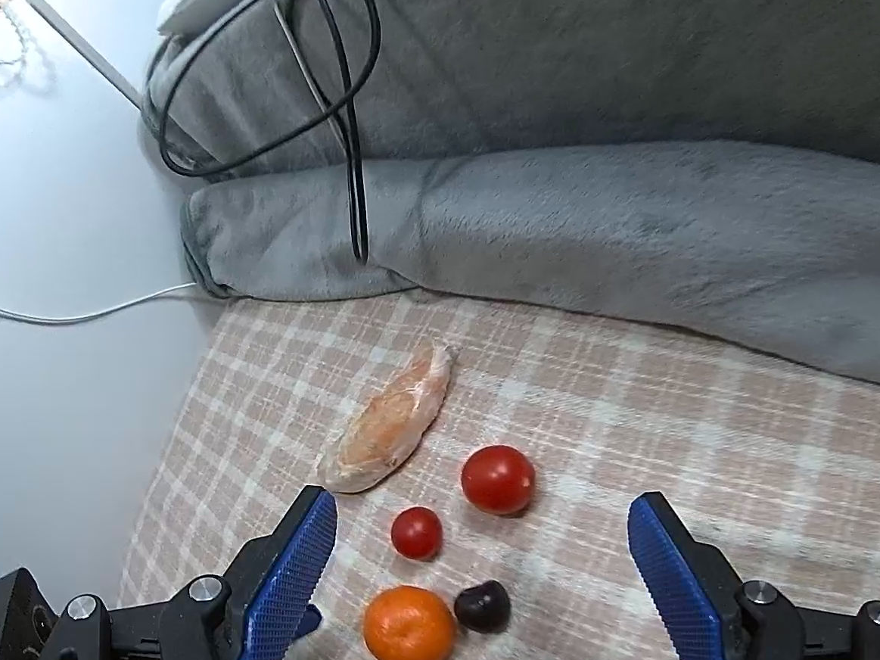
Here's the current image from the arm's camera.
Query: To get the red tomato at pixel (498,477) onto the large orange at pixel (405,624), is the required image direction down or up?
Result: Down
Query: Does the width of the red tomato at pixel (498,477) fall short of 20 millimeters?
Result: Nope
